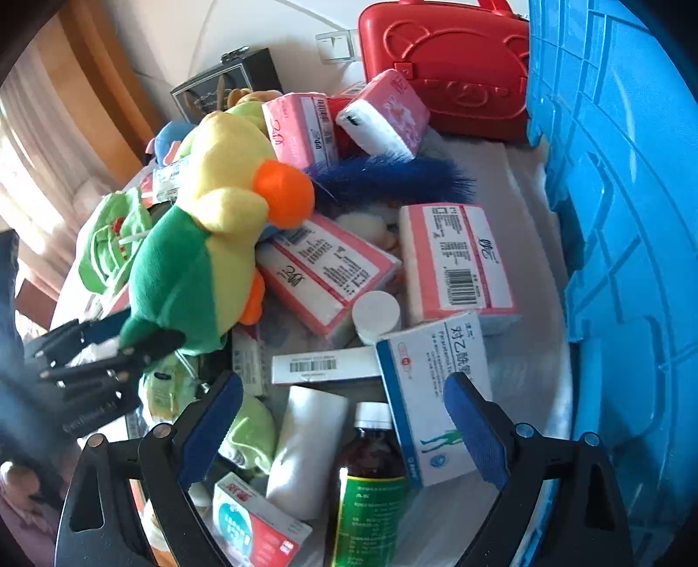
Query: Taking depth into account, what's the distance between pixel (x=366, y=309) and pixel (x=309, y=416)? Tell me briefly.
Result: In the real scene, pixel (x=366, y=309) and pixel (x=309, y=416) are separated by 0.08 m, point to point.
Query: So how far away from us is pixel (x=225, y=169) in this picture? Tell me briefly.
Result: In camera coordinates, pixel (x=225, y=169) has a depth of 0.14 m.
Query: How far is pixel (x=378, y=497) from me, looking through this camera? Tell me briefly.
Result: Pixel (x=378, y=497) is at a depth of 0.13 m.
